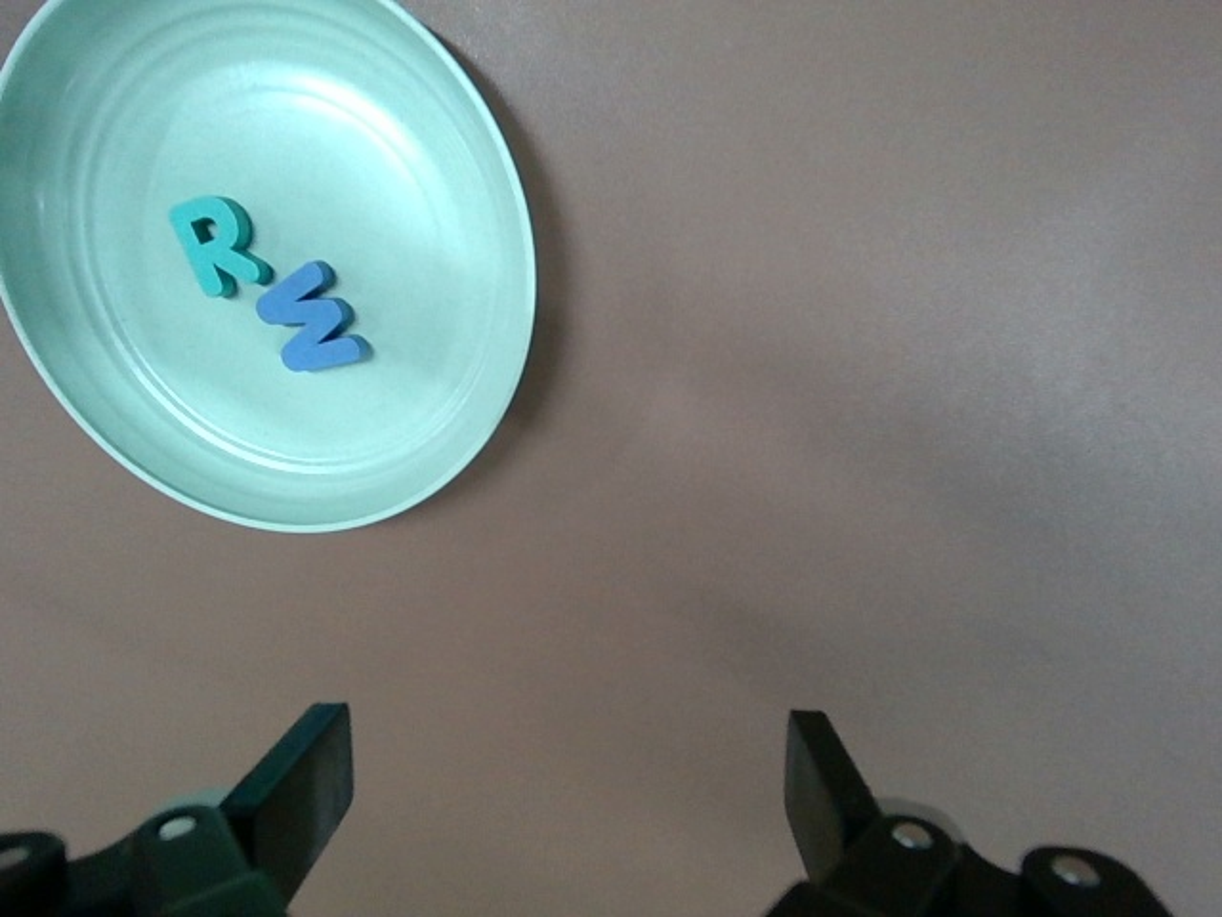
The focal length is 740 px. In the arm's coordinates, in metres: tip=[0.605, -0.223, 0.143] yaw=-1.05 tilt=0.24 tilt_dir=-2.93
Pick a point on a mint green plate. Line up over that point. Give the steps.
Mint green plate: pixel (451, 444)
Going straight down, the gripper lands at: (617, 507)
Offset right in the image ~ -0.061 m
Offset up in the image ~ 0.033 m
Image right, in the arm's axes = (cos(yaw), sin(yaw)) = (cos(-1.05), sin(-1.05)) = (0.498, -0.867)
Image up, in the arm's axes = (-sin(yaw), cos(yaw)) = (0.867, 0.498)
Move = offset right * image right + offset up * image up = -0.061 * (0.498, -0.867) + 0.033 * (0.867, 0.498) = (-0.002, 0.069) m
Target = tip + move = (0.605, -0.223) + (-0.002, 0.069) = (0.603, -0.154) m
Length of the move = sqrt((-0.002)**2 + 0.069**2) = 0.069 m
Lined up before moving (within 0.02 m)? 0.069 >= 0.02, so no
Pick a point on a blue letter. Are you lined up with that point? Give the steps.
Blue letter: pixel (310, 318)
Going straight down, the gripper lands at: (617, 507)
Offset right in the image ~ -0.112 m
Offset up in the image ~ 0.079 m
Image right, in the arm's axes = (cos(yaw), sin(yaw)) = (cos(-1.05), sin(-1.05)) = (0.498, -0.867)
Image up, in the arm's axes = (-sin(yaw), cos(yaw)) = (0.867, 0.498)
Move = offset right * image right + offset up * image up = -0.112 * (0.498, -0.867) + 0.079 * (0.867, 0.498) = (0.013, 0.136) m
Target = tip + move = (0.605, -0.223) + (0.013, 0.136) = (0.618, -0.087) m
Length of the move = sqrt(0.013**2 + 0.136**2) = 0.137 m
Lined up (within 0.02 m)? 0.137 >= 0.02, so no
